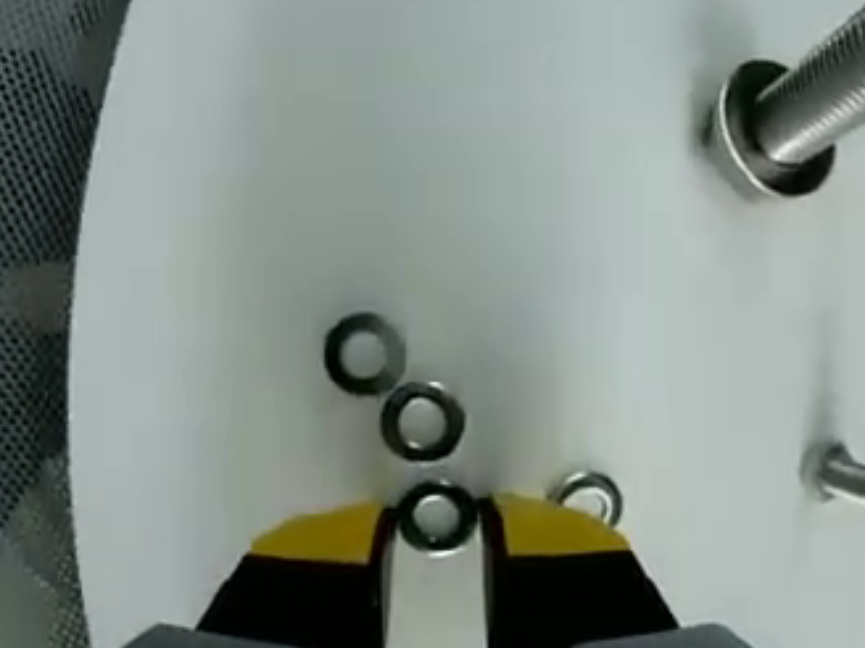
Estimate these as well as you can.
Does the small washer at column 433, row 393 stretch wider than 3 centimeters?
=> No
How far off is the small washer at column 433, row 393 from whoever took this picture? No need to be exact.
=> 13 centimeters
